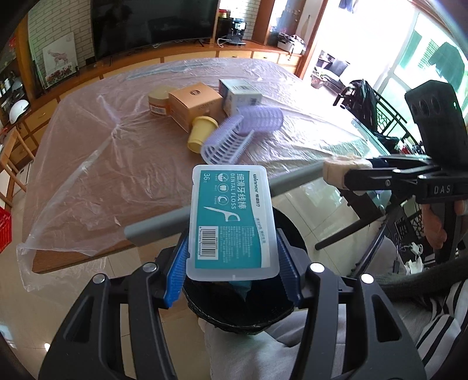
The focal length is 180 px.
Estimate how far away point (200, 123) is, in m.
0.212
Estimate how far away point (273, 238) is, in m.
0.102
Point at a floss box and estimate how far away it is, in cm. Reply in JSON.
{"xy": [231, 222], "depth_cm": 10.5}
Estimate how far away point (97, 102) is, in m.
0.258
